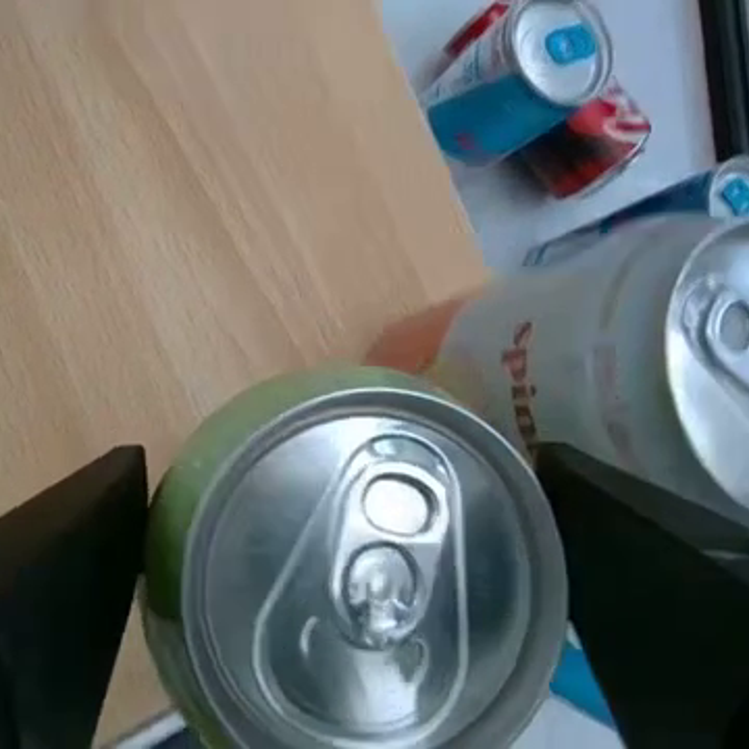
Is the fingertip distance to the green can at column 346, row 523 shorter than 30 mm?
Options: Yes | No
Yes
